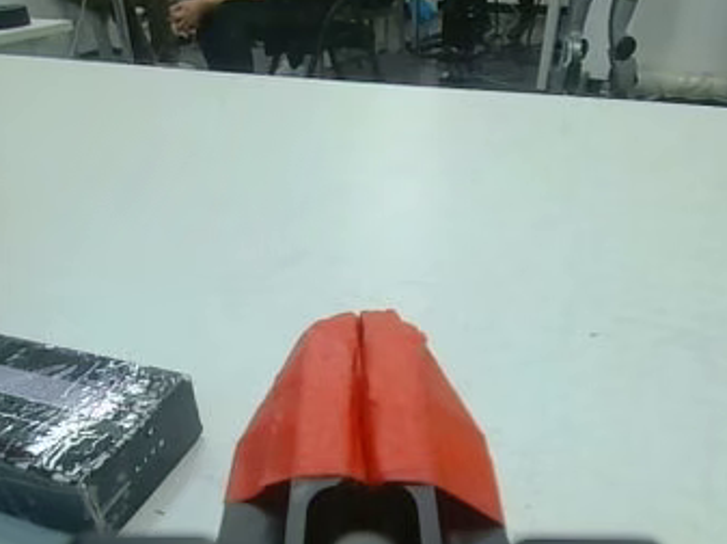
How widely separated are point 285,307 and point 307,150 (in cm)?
25.3

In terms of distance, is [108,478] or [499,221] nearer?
[108,478]

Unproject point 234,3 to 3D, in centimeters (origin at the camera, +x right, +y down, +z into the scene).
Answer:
(-44.7, -90.7, 241.2)

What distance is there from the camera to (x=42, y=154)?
532 millimetres

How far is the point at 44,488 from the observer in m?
0.173

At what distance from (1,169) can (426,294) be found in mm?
365

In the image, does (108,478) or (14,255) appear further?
(14,255)

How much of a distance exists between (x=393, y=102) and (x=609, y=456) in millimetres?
510

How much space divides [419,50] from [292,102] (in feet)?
10.179

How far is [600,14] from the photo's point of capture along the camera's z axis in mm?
2729

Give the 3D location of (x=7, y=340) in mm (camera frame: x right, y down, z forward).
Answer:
(-128, 24, 230)

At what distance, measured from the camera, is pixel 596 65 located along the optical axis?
2.805 metres

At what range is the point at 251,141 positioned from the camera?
0.556m

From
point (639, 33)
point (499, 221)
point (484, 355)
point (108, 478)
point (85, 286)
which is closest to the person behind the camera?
point (108, 478)

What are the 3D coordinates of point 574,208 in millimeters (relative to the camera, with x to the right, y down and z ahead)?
(128, -37, 405)

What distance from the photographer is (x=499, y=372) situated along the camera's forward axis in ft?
0.818

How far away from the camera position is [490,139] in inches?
21.35

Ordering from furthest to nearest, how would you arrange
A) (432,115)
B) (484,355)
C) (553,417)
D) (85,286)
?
1. (432,115)
2. (85,286)
3. (484,355)
4. (553,417)

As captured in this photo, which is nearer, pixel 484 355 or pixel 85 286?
pixel 484 355

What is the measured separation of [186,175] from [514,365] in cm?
30.6

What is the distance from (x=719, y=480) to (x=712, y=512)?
1.6cm

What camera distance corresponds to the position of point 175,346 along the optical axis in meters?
0.270

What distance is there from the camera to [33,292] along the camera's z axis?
0.316 m
